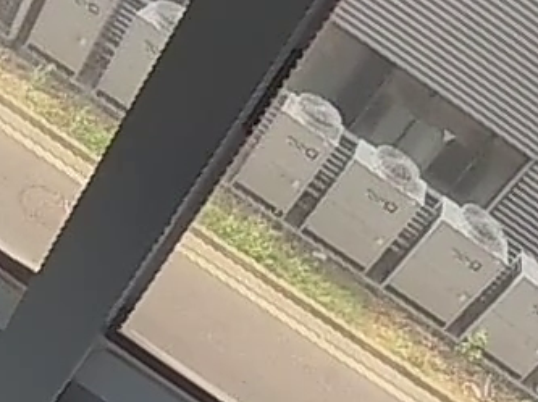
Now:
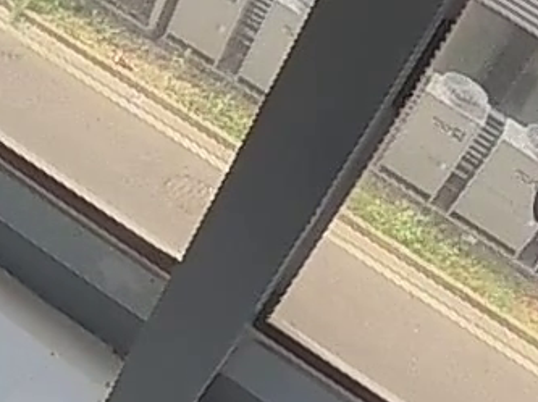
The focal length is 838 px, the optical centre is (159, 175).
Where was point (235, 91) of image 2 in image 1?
[94, 104]
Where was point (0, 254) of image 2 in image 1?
out of view
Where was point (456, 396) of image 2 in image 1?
[304, 396]
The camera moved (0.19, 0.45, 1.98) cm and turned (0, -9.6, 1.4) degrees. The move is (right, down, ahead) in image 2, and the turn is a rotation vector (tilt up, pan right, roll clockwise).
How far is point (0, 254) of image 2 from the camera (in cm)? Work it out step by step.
Match in image 1: out of view, so can't triangulate
Estimated depth ≈ 79.3 cm
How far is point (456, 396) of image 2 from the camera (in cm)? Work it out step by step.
Match in image 1: (304, 396)
Lens distortion: too large to triangulate
Estimated depth ≈ 72.5 cm
